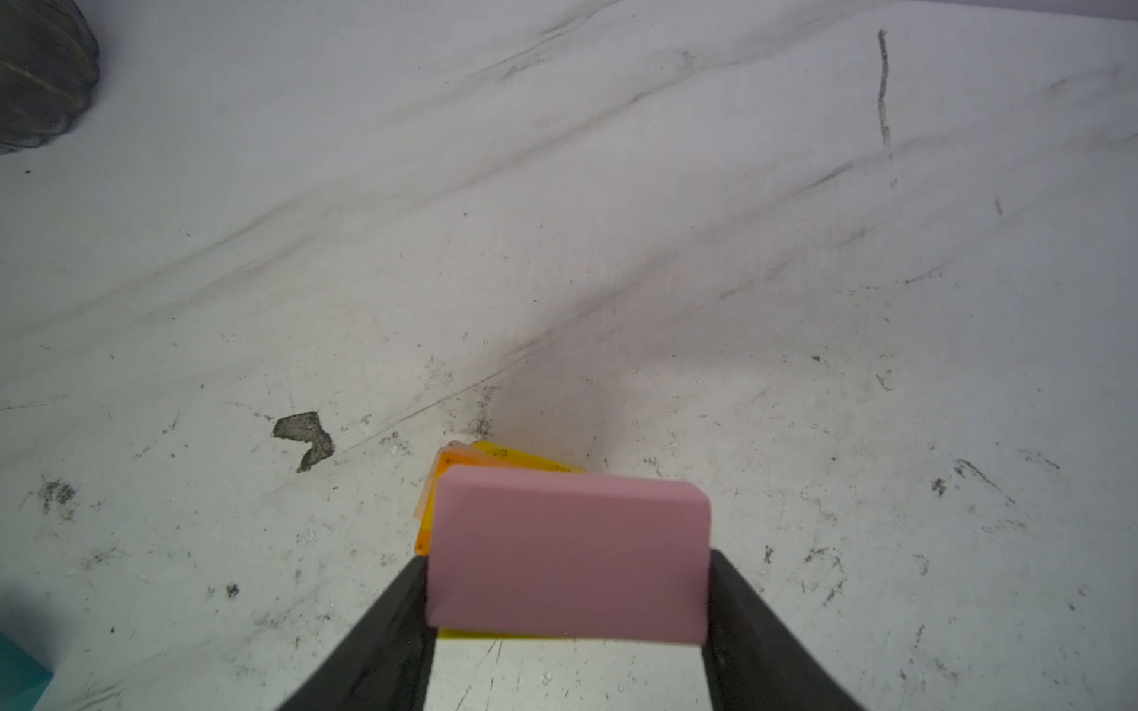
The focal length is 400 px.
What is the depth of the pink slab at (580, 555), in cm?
8.2
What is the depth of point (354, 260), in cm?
21.6
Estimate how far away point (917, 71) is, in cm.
23.9
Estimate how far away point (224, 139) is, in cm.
22.4
